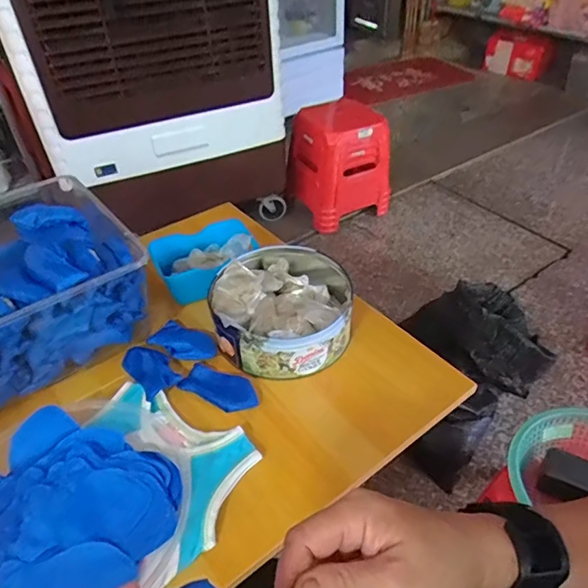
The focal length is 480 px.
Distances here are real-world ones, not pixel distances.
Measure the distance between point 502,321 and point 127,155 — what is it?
3.287 ft

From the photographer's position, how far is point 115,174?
1.293 metres

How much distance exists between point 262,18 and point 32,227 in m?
0.824

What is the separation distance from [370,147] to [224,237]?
3.027ft

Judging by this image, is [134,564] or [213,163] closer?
[134,564]

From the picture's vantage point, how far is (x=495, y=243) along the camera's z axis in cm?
156.8

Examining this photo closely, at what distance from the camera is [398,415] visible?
0.567 meters

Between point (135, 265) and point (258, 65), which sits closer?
point (135, 265)

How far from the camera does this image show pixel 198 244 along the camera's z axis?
0.765m

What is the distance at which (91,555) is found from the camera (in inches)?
17.47

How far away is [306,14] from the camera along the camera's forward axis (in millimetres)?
1876

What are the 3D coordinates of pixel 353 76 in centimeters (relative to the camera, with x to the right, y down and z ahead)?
(30.0, -109.2, 242.4)

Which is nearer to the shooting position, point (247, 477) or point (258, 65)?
point (247, 477)

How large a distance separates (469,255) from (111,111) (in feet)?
3.640

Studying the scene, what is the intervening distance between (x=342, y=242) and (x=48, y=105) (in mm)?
923

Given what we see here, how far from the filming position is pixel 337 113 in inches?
62.16

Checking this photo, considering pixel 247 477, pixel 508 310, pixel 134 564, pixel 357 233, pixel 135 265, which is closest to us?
pixel 134 564

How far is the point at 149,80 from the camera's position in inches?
46.91

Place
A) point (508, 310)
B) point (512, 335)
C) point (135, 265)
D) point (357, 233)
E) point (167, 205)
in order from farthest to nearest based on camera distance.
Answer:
point (357, 233) → point (167, 205) → point (508, 310) → point (512, 335) → point (135, 265)

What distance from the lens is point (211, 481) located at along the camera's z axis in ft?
1.630

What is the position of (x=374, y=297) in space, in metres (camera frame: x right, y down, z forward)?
(0.236, 0.009, 1.409)

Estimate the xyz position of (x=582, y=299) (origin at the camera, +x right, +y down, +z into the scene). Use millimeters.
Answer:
(817, 15, 1367)

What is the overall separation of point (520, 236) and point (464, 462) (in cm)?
89.2
